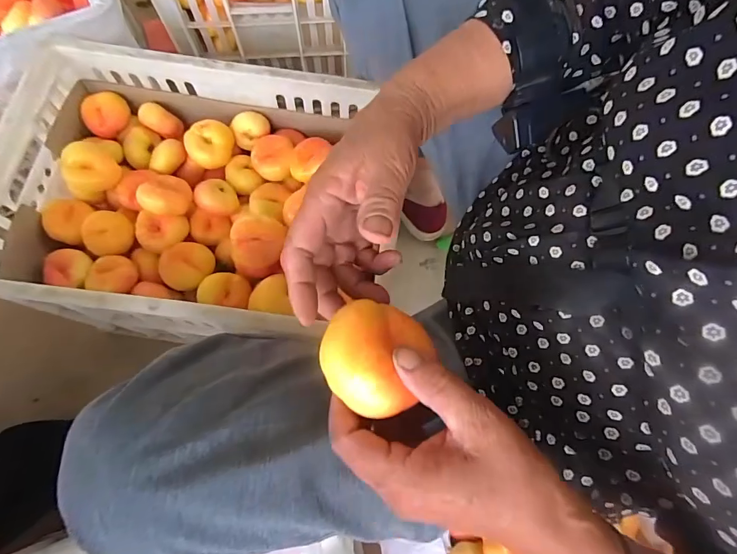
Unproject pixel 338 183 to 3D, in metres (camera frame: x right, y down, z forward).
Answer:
(-0.018, -0.057, 0.249)

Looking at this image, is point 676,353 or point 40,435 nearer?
point 676,353

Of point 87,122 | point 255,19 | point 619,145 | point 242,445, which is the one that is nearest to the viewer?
point 619,145

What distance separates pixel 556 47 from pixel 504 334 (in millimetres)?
210

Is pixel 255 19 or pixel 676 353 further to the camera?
pixel 255 19

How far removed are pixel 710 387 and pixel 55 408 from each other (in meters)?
0.864

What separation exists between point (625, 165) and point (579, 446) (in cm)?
19.3

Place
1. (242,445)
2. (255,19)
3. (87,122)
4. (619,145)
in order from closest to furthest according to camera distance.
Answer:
(619,145) < (242,445) < (87,122) < (255,19)

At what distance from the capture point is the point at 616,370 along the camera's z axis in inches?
9.71

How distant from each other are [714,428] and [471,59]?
251 millimetres

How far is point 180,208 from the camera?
1.771 feet

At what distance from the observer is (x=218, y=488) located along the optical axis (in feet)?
0.772

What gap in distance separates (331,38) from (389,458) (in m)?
0.713

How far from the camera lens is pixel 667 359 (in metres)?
0.191

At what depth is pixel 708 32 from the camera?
178mm

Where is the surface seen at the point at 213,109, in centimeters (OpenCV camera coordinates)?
(-23.1, -24.9, 60.6)

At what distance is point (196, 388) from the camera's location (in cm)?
27.0

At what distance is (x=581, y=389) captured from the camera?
0.266 meters

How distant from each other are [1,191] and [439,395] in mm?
587

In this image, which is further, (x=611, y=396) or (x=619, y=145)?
(x=611, y=396)

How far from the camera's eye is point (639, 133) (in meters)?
0.207

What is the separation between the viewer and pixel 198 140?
1.867ft

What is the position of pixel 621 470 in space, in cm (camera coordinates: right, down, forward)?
(16.9, 12.9, 27.2)
